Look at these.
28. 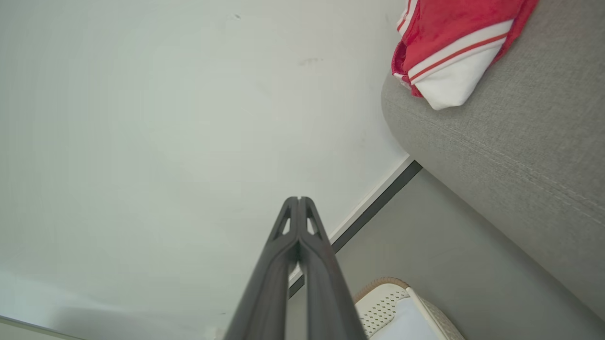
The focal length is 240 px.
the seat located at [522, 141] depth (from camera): 181 mm.
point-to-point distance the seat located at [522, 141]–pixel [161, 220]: 771 mm.
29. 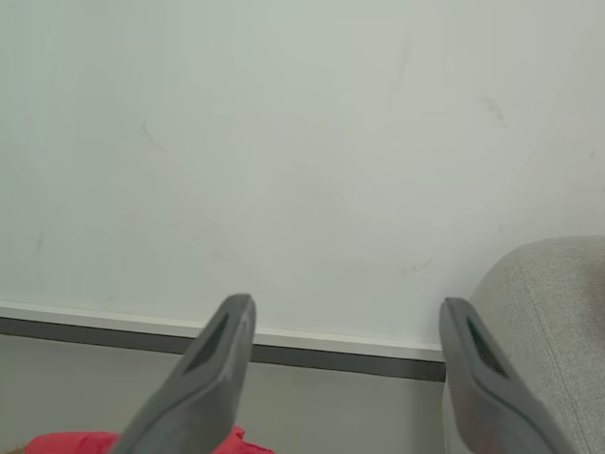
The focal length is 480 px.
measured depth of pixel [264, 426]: 668 mm.
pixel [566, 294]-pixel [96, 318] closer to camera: Pixel [566, 294].
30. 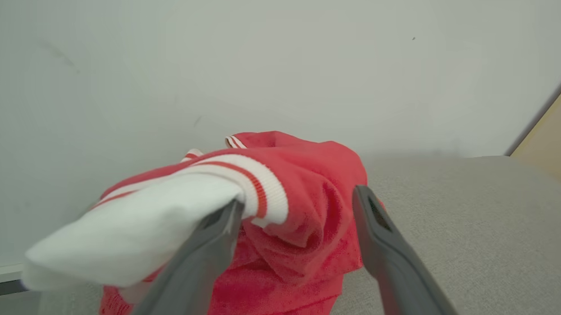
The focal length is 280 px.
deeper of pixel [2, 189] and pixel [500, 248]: Pixel [2, 189].
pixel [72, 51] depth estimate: 319 mm.
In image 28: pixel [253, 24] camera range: 481 mm.
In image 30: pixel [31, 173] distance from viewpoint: 377 mm.
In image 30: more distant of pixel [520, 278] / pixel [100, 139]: Pixel [100, 139].
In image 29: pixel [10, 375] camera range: 774 mm.
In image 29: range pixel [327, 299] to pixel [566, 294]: 396 mm.
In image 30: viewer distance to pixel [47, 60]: 314 mm.
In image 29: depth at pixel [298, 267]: 697 mm.
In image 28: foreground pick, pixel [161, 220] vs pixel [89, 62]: Pixel [89, 62].
